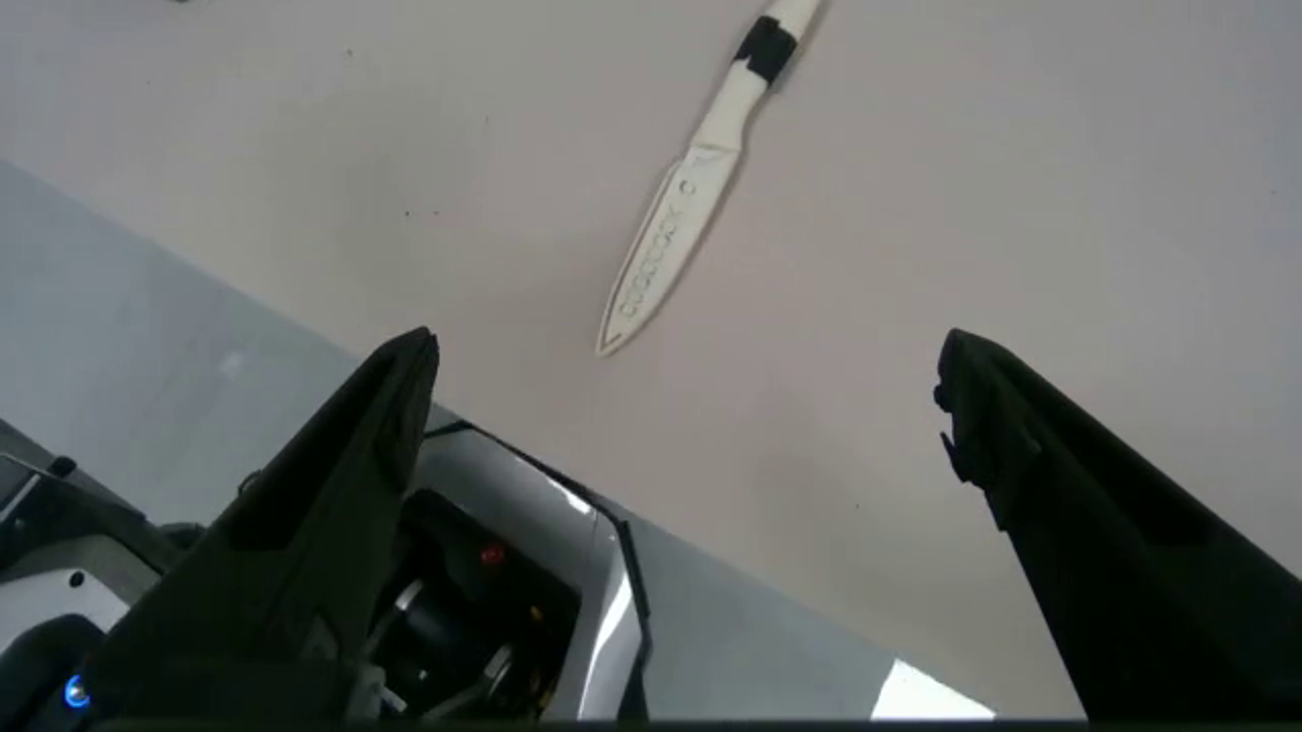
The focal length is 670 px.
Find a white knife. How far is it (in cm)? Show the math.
Position in the image: (698, 175)
Edges: (678, 162), (725, 186)
Size in the image = √((725 − 678)² + (186 − 162)²) = 53 px
True size ≈ 2.4 cm
Distance from the camera = focal length × true size / size in the image = 670 × 2.4 / 53 = 30.3 cm
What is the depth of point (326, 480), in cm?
8.5
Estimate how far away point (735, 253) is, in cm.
29.9
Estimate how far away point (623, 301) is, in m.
0.298
